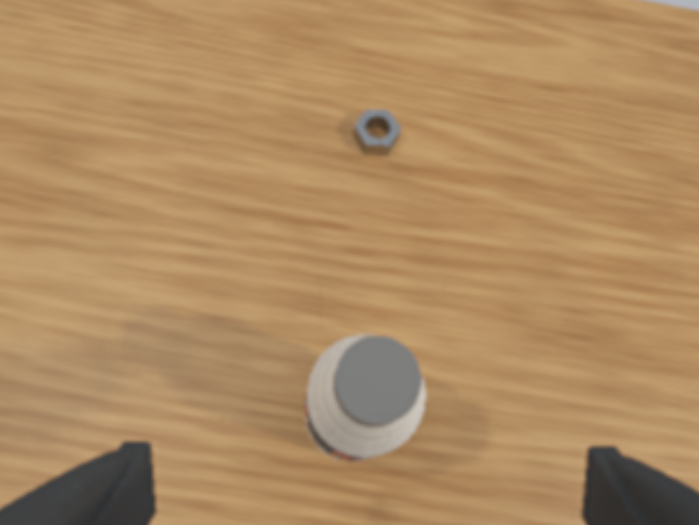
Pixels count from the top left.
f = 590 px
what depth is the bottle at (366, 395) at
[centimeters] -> 20.4 centimeters.
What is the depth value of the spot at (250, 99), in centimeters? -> 38.3 centimeters.
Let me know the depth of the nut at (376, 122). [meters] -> 0.378 meters.
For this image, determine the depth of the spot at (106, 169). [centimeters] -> 35.9 centimeters.
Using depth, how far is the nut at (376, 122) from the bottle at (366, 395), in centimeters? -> 22.0 centimeters.
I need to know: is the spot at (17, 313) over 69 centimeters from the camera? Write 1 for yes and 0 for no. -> 0
